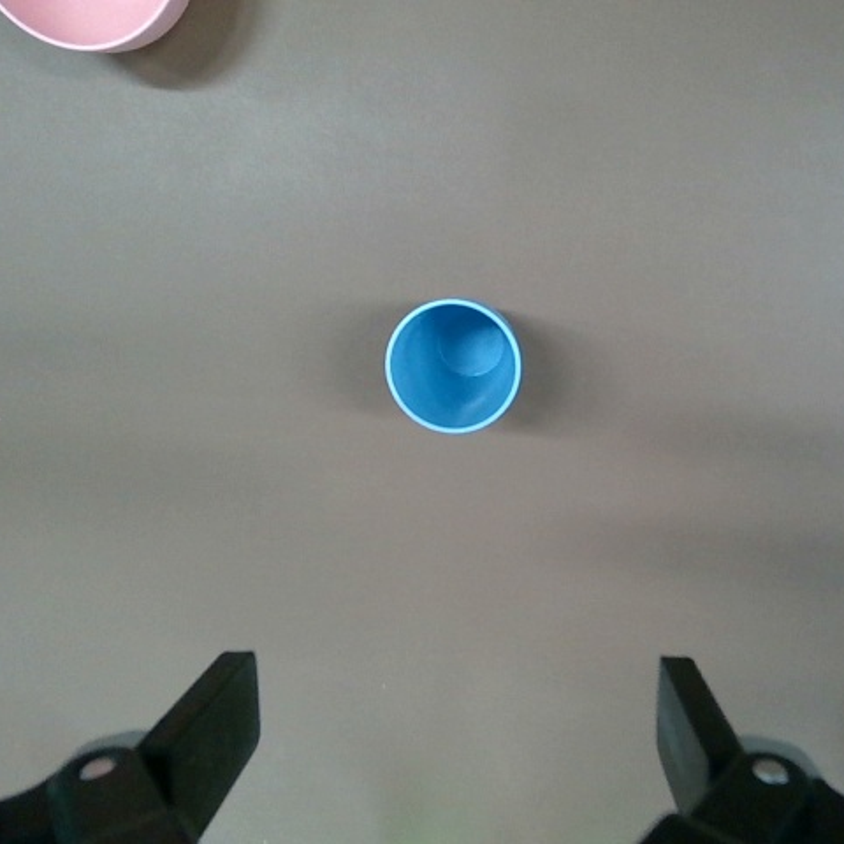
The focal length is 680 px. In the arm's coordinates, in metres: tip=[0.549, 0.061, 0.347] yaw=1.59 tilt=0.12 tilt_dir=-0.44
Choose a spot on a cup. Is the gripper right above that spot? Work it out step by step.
Cup: at (452, 364)
Going straight down, the gripper lands at: (515, 399)
Error right in the picture ≈ -0.044 m
Error up in the picture ≈ 0.027 m
Picture right, in the arm's axes = (cos(yaw), sin(yaw)) = (cos(1.59), sin(1.59)) = (-0.019, 1.000)
Picture up, in the arm's axes = (-sin(yaw), cos(yaw)) = (-1.000, -0.019)
Move = error right * picture right + error up * picture up = -0.044 * (-0.019, 1.000) + 0.027 * (-1.000, -0.019) = (-0.026, -0.045) m
New position = tip + move = (0.549, 0.061) + (-0.026, -0.045) = (0.523, 0.016) m
Length of the move = sqrt((-0.026)^2 + (-0.045)^2) = 0.052 m
Lined up (within 0.02 m)? 0.052 >= 0.02, so no
